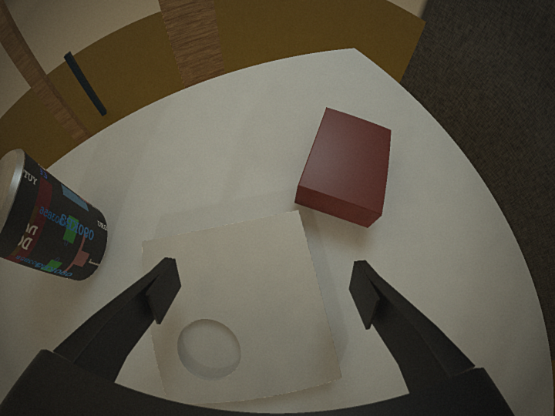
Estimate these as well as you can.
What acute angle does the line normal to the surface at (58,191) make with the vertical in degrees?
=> 90°
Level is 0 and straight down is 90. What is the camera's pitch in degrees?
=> 67°
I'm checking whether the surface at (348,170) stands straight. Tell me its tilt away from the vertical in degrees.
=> 90°
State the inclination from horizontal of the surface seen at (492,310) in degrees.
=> 0°
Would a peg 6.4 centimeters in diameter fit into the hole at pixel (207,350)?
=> no
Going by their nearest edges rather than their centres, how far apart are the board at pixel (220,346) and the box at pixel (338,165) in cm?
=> 1.1 centimeters
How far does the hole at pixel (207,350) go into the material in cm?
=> 0.5 centimeters
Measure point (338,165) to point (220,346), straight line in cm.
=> 15.3 centimeters
